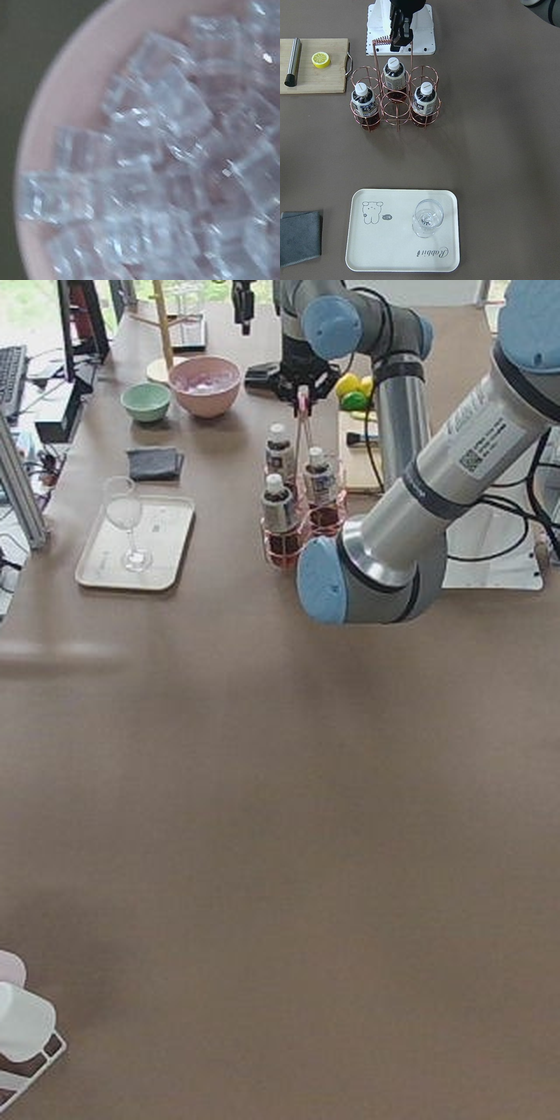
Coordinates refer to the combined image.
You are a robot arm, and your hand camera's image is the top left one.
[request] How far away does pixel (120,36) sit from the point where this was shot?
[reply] 0.293 metres or so.
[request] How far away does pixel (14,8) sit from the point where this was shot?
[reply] 0.405 metres or so.
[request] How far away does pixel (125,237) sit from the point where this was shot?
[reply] 0.305 metres or so.
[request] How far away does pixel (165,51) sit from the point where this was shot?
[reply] 0.304 metres or so.
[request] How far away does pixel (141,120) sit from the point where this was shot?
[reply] 0.313 metres or so.
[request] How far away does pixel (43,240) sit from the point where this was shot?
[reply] 0.280 metres or so.
